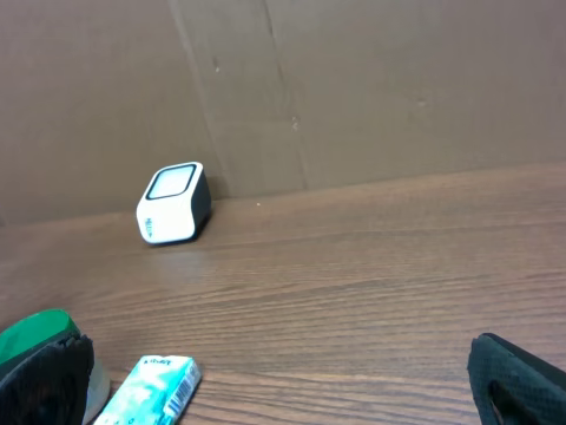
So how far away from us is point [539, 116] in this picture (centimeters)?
53.0 centimeters
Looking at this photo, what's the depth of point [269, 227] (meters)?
0.574 meters
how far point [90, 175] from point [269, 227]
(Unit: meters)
0.434 meters
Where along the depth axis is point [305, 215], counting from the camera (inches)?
22.8 inches
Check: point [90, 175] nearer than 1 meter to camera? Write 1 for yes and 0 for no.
1
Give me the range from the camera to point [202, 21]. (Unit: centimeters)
57.7 centimeters
